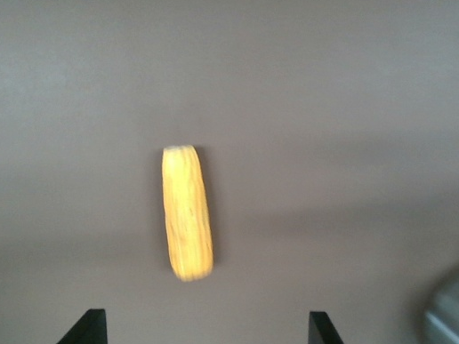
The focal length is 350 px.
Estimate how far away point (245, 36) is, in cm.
37.6
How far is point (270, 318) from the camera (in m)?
0.466
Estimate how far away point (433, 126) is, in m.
0.406
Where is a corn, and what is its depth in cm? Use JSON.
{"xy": [189, 232], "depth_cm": 38.4}
